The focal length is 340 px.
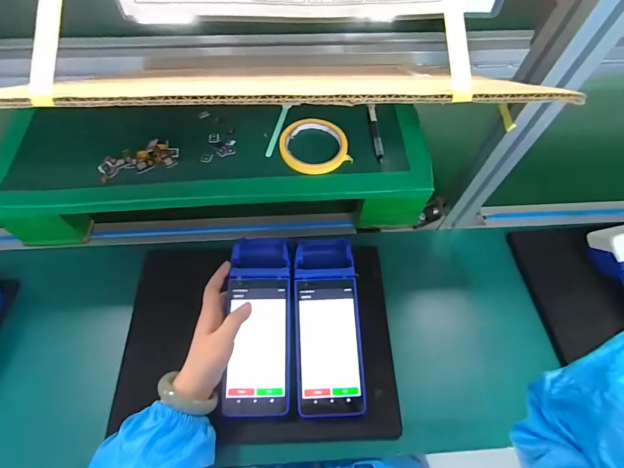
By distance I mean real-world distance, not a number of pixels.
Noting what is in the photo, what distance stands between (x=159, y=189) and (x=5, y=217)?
0.661 ft

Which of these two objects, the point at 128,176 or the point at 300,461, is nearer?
the point at 300,461

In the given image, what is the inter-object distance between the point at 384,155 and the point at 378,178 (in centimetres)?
3.7

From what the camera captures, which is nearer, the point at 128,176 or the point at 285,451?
the point at 285,451

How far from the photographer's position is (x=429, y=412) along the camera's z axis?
431mm

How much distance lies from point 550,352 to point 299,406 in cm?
33.3

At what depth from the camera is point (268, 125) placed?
50.4 cm

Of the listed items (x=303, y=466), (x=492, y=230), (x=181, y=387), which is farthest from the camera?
(x=492, y=230)

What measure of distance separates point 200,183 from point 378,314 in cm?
30.5

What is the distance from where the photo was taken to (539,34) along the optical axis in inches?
11.94

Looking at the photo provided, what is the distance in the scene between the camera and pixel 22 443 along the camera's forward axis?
1.469ft

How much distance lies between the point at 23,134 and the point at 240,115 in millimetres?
314

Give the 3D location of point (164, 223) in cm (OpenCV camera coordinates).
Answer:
(-25.0, -1.8, 58.2)

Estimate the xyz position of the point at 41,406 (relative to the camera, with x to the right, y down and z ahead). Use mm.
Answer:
(-377, 241, 479)

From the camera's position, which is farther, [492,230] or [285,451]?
[492,230]

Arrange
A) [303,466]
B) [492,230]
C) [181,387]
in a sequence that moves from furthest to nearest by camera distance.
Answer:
[492,230], [303,466], [181,387]

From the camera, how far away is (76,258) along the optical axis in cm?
55.2

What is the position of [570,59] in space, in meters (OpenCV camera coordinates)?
(0.214, -0.144, 0.284)

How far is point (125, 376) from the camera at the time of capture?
42.9cm

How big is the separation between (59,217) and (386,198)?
447 mm

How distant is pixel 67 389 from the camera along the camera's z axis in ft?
1.691

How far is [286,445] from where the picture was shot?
15.99 inches

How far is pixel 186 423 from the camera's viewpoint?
356mm
